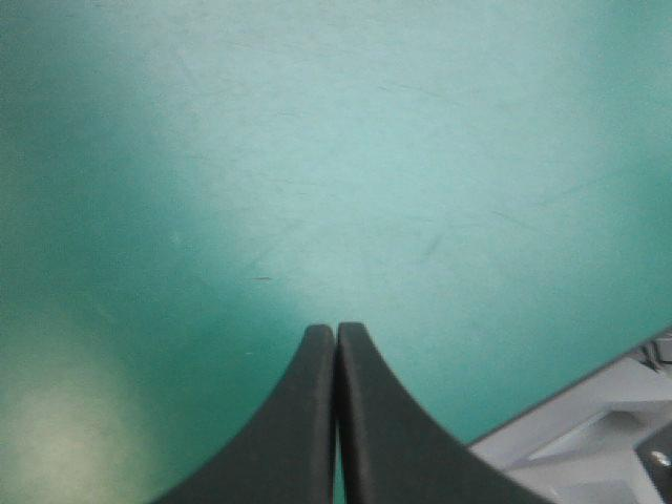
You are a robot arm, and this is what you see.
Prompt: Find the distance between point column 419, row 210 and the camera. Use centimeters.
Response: 31.3 centimeters

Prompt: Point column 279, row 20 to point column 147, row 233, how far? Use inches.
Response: 5.9 inches

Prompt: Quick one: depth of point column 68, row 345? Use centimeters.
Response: 27.5 centimeters

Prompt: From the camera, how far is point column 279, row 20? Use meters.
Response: 0.318 meters

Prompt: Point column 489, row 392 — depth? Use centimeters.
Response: 30.1 centimeters

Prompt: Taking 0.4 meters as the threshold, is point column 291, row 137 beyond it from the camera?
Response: No

